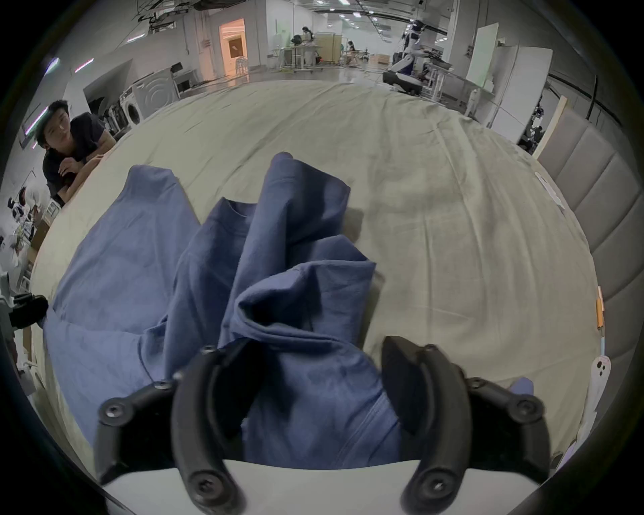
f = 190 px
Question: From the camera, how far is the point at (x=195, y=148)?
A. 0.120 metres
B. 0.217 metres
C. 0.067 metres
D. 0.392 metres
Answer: B. 0.217 metres

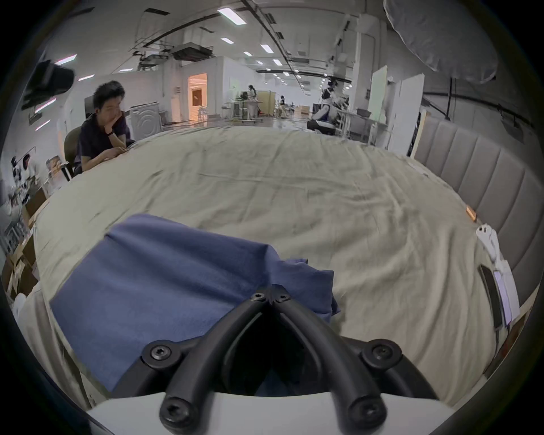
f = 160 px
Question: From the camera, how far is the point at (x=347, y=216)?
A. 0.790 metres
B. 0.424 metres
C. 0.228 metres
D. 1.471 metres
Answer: C. 0.228 metres

